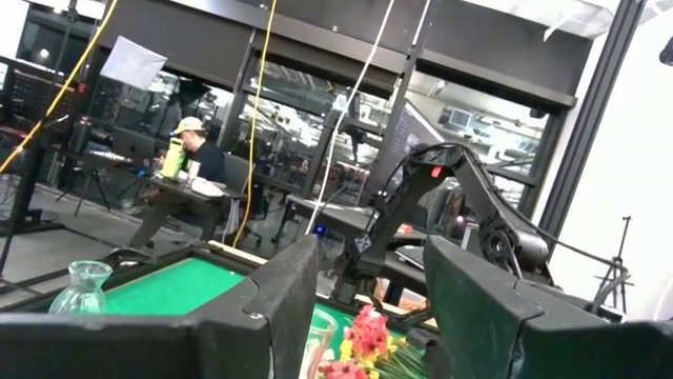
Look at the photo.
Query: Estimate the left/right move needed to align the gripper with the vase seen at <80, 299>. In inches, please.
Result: left: 10.7 inches
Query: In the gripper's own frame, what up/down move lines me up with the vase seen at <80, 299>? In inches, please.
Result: down: 6.3 inches
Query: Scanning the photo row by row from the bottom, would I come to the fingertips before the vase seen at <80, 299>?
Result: no
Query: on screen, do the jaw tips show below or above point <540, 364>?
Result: above
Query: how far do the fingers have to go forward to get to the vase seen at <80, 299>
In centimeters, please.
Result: 18.4 centimeters
